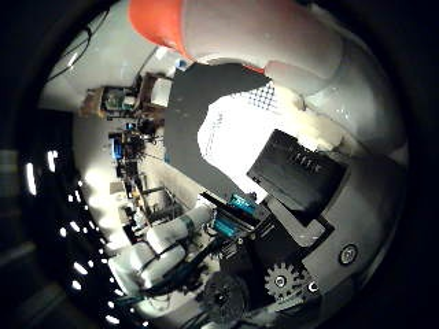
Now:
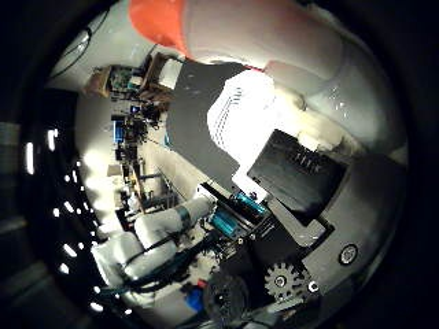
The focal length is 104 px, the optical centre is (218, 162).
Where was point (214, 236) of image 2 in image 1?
[218, 240]
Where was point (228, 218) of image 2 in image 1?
[228, 222]
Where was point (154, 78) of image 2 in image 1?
[146, 98]
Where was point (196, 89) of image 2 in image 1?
[186, 112]
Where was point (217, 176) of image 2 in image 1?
[213, 187]
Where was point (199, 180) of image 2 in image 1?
[198, 190]
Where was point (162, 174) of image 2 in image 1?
[164, 187]
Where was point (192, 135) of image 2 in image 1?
[188, 152]
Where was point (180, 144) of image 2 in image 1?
[178, 158]
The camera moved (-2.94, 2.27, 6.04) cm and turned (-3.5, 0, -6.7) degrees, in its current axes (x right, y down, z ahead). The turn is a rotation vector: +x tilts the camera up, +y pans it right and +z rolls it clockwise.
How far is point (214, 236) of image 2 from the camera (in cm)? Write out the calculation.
Same point in image 1: (218, 240)
Lens distortion: too large to triangulate
Estimated depth ≈ 57.6 cm
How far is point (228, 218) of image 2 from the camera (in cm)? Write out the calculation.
Same point in image 1: (228, 222)
Lens distortion: too large to triangulate
Estimated depth ≈ 43.2 cm
